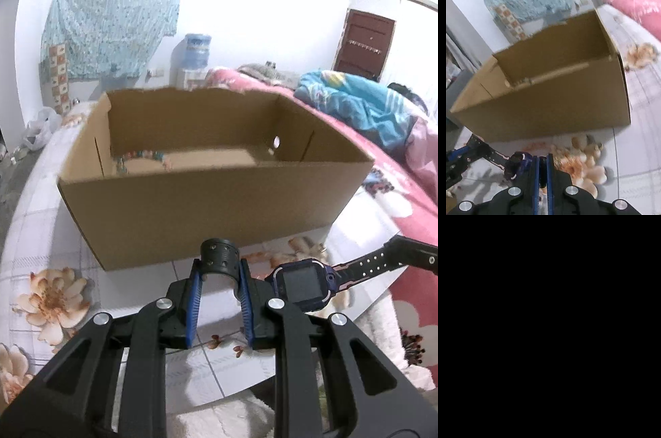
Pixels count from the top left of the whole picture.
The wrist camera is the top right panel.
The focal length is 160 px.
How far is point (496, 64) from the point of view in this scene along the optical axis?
40.8 cm

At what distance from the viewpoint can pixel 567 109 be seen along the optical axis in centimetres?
20.1

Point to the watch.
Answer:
(517,162)

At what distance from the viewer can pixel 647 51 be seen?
267 millimetres

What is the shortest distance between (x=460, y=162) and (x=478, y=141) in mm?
54

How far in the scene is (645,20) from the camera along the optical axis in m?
0.354

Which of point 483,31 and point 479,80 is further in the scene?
point 483,31

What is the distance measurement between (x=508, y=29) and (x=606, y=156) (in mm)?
2214

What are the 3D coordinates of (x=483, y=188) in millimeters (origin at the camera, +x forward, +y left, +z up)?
(245, 128, -149)

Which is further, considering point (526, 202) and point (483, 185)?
point (483, 185)

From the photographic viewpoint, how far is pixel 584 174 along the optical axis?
19.2 centimetres

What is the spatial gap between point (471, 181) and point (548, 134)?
0.633 ft

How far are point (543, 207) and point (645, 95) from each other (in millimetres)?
221

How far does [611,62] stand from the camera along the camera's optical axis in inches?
5.53

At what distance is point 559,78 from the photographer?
0.536ft

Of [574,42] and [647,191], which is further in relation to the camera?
[574,42]

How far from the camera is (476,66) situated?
186.3 cm

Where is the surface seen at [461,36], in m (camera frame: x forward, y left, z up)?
(1.558, 1.095, 0.906)
